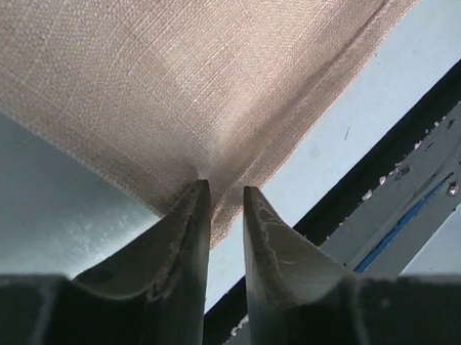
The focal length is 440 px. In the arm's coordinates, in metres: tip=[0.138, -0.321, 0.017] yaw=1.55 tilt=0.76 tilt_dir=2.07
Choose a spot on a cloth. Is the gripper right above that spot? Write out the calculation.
Cloth: at (162, 23)
Going straight down, the gripper lands at: (209, 185)
Offset right in the picture ≈ -0.014 m
Offset up in the picture ≈ 0.060 m
Picture right, in the arm's axes = (cos(yaw), sin(yaw)) = (cos(1.55), sin(1.55)) = (0.021, 1.000)
Picture up, in the arm's axes = (-sin(yaw), cos(yaw)) = (-1.000, 0.021)
Move = offset right × picture right + offset up × picture up = -0.014 × (0.021, 1.000) + 0.060 × (-1.000, 0.021) = (-0.060, -0.013) m
New position = tip + move = (0.138, -0.321) + (-0.060, -0.013) = (0.078, -0.334) m
Length of the move = √((-0.060)² + (-0.013)²) = 0.061 m
Lined up (within 0.02 m)? 0.061 ≥ 0.02, so no
